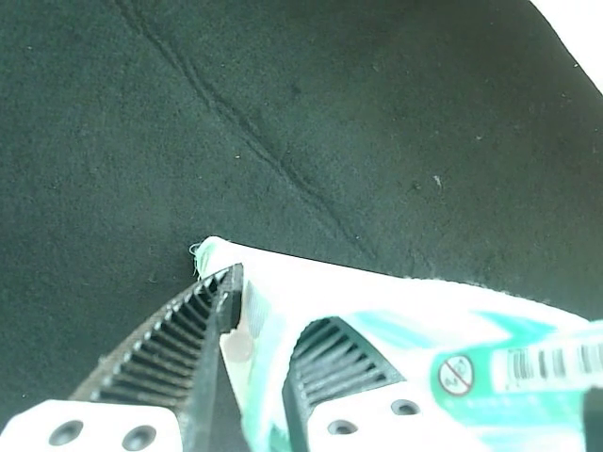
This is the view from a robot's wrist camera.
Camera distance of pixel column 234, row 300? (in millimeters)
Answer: About 121 mm.
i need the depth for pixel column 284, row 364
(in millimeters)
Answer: About 95 mm.
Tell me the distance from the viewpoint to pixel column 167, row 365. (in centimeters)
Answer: About 8.8 cm.
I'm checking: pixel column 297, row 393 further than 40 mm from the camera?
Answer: Yep.
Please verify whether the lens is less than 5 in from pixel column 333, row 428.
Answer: Yep.
